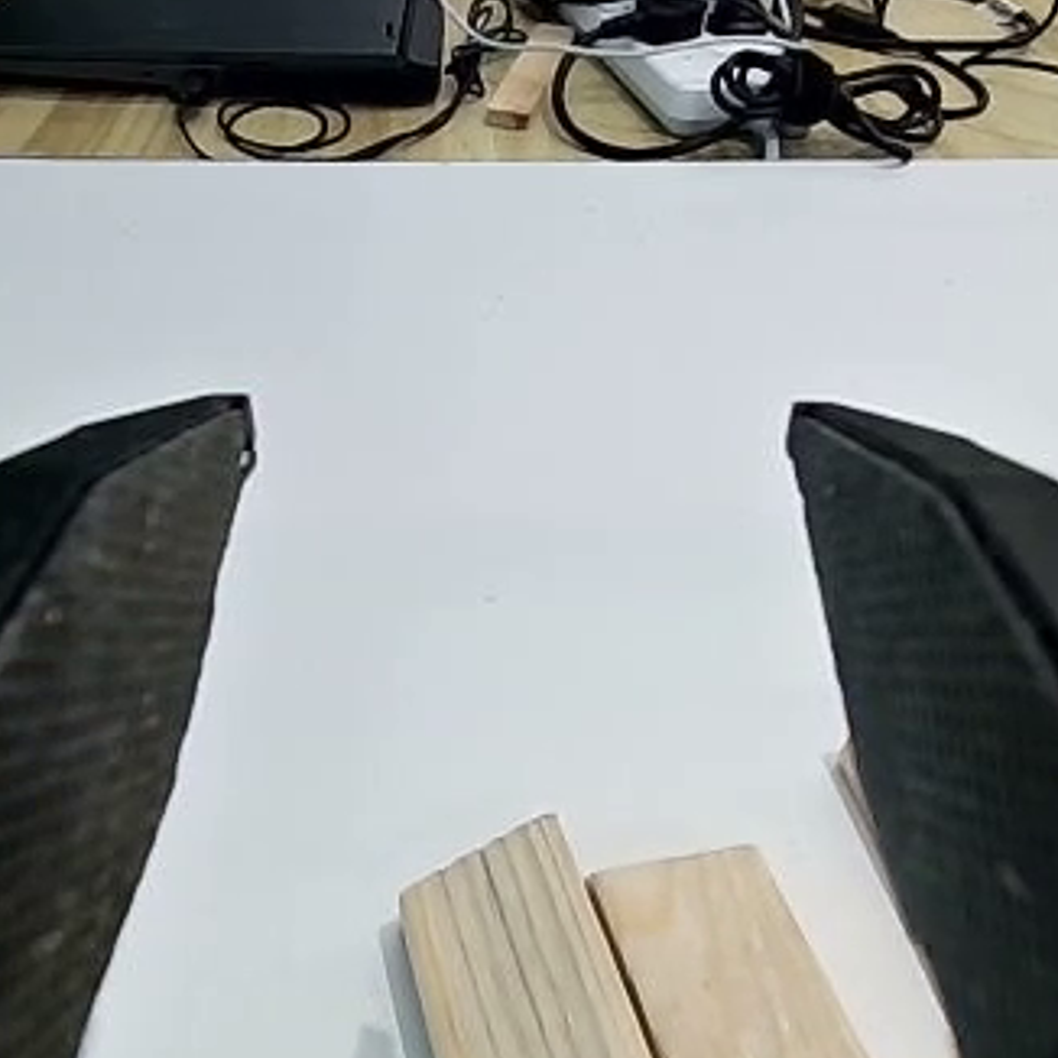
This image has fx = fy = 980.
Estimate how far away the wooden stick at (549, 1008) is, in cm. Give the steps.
Physical span ≈ 3.6 cm
Opposite edges: (437, 1052), (622, 980)
Span in the image = sqrt((622 - 437)^2 + (1052 - 980)^2) = 199 px
Depth = focal length * physical span / span in the image = 980 * 3.6 / 199 = 17.7 cm
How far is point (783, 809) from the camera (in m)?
0.233
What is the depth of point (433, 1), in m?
0.616
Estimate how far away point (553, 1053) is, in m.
0.174
